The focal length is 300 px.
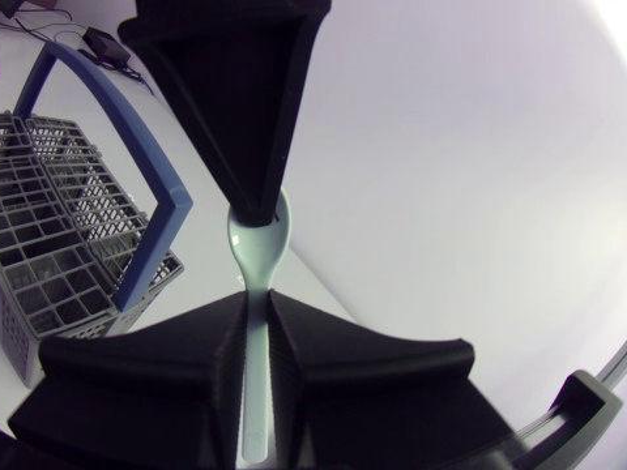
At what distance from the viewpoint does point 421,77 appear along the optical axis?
612 mm

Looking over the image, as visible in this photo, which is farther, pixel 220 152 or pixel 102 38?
pixel 102 38

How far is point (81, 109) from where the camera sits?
44.0cm

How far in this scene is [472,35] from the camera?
1.802 ft

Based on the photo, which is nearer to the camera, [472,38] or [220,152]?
[220,152]

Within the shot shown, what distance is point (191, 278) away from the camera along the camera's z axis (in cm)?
40.4

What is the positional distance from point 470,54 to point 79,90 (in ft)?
3.136

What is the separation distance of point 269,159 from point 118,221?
0.183 meters

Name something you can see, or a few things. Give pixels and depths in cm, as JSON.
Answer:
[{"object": "pale spoon", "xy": [252, 246], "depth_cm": 10.6}]

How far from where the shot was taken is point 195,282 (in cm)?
40.3

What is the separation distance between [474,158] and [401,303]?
0.392 meters

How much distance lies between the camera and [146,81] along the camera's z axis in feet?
2.619

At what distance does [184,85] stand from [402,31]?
29.65 inches

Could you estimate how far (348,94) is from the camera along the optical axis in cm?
66.6

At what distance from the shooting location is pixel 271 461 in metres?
0.267

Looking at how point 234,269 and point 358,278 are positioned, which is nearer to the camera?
point 234,269

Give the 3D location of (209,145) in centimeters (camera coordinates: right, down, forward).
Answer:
(-3.0, -2.7, 8.2)

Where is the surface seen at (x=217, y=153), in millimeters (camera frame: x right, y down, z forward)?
(-28, -25, 84)
